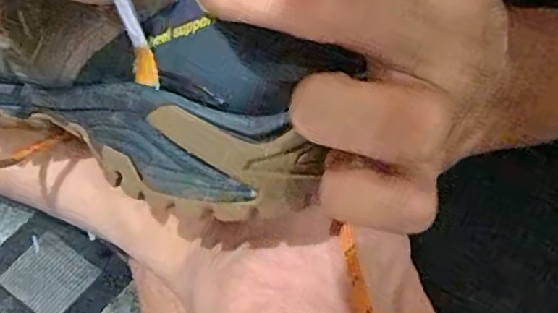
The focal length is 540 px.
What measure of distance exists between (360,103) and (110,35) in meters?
0.091

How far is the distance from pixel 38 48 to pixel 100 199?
8.0 cm

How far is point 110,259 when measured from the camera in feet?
1.005

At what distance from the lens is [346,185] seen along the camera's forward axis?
0.145 m

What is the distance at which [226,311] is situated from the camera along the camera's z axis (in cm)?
17.0

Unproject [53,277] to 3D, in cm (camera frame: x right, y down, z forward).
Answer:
(-12.6, 6.7, 28.6)

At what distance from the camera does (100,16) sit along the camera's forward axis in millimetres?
167

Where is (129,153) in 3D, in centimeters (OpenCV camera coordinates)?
(-5.1, -0.1, 17.6)

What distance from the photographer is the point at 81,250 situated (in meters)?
0.303

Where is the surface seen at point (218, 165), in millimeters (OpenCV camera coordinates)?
(-18, 2, 155)

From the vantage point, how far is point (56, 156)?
256 millimetres

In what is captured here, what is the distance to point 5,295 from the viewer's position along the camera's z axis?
10.81 inches

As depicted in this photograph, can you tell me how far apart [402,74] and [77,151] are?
17.2cm

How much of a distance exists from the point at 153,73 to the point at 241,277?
0.072 m

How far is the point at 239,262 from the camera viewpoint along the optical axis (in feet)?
0.605

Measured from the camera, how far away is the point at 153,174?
0.170 metres
